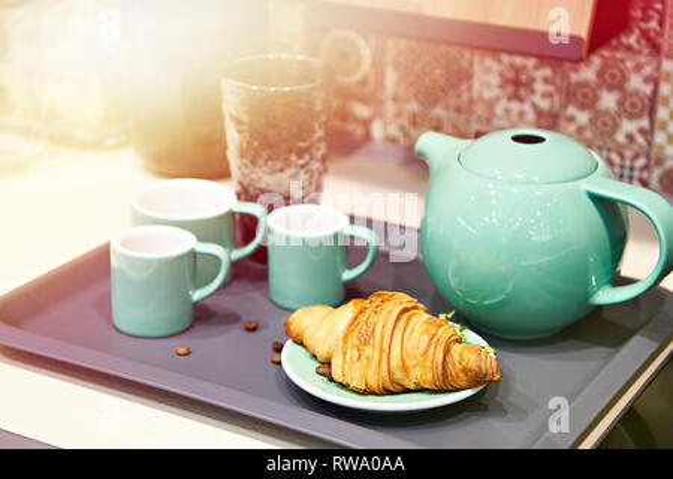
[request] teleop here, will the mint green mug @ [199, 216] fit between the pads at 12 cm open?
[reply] yes
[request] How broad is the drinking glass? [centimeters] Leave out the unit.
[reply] 7.6
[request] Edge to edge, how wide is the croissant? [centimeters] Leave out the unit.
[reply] 6.4
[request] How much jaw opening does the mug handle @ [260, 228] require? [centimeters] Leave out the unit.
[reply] 2.8
